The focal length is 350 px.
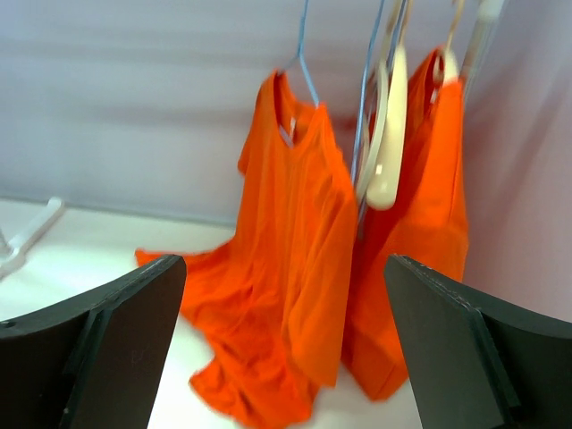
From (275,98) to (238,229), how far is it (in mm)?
295

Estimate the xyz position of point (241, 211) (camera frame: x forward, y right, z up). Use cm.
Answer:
(70.6, -8.2, 0.3)

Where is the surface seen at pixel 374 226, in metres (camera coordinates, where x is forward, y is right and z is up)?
(0.380, 0.098, -0.015)

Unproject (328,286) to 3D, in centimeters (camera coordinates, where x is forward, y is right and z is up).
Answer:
(33.6, 4.3, -7.0)

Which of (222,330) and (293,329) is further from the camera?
(222,330)

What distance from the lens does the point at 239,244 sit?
70.9 cm

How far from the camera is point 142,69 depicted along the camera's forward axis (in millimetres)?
657

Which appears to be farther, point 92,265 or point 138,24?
point 92,265

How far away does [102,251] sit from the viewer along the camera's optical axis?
2.349 feet

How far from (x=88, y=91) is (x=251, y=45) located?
341mm

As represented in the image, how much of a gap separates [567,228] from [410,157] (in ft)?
0.671

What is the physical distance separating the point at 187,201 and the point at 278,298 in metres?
0.362

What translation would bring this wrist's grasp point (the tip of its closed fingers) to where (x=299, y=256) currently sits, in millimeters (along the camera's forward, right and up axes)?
(257, 19, -29)

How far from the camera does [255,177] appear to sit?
0.650 metres

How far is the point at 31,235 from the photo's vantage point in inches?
27.84

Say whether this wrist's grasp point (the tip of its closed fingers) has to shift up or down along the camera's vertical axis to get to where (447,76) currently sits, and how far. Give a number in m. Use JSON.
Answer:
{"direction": "up", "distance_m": 0.157}

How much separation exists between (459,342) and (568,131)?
1.463 ft

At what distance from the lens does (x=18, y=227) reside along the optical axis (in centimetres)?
74.9

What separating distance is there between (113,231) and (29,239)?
155 millimetres

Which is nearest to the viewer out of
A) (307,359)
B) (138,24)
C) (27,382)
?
(27,382)

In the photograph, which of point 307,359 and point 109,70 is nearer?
point 307,359

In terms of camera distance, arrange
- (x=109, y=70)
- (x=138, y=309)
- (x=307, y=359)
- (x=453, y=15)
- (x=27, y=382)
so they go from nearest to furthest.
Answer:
(x=27, y=382) < (x=138, y=309) < (x=307, y=359) < (x=453, y=15) < (x=109, y=70)

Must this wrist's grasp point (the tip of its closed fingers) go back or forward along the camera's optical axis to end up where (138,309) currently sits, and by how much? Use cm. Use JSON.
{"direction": "back", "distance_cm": 4.3}

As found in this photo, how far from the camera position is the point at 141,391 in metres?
0.108

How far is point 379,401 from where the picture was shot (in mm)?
525

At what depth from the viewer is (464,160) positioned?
63.5 centimetres

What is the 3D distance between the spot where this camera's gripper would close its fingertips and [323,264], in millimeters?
192
